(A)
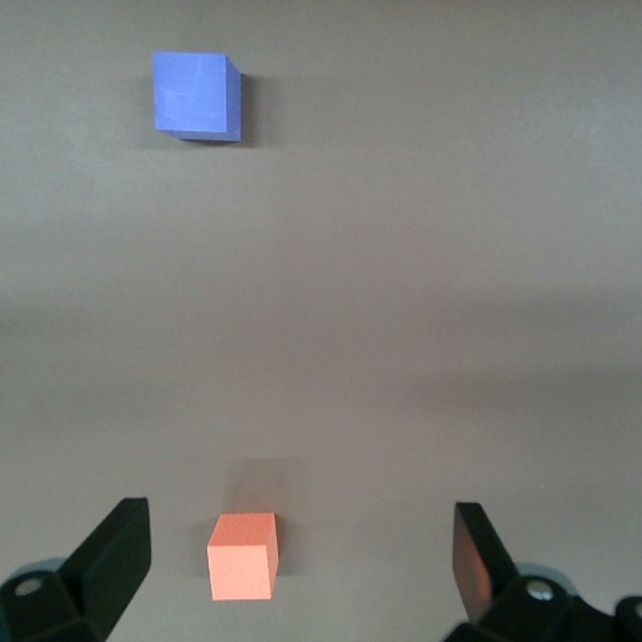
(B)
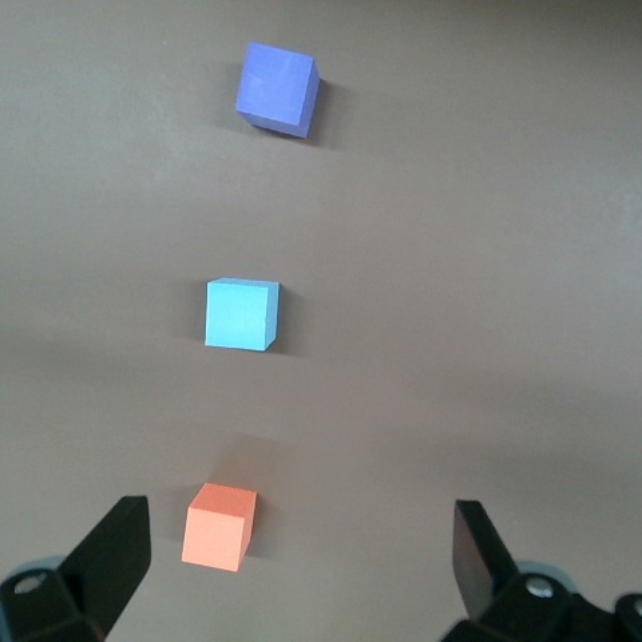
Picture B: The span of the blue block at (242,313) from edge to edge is 6.9 cm.
